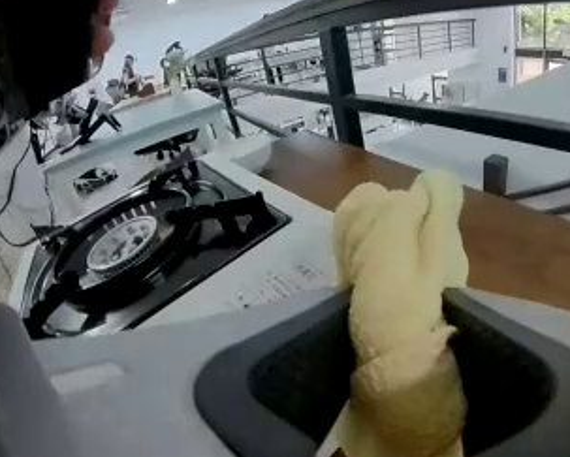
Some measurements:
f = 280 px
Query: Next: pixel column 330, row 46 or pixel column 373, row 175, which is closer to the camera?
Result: Pixel column 373, row 175
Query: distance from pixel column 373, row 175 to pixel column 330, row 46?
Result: 332 millimeters
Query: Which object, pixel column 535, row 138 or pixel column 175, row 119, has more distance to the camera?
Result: Pixel column 175, row 119
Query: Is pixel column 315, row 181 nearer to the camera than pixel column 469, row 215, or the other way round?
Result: Pixel column 469, row 215
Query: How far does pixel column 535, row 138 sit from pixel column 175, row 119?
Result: 1277 millimeters
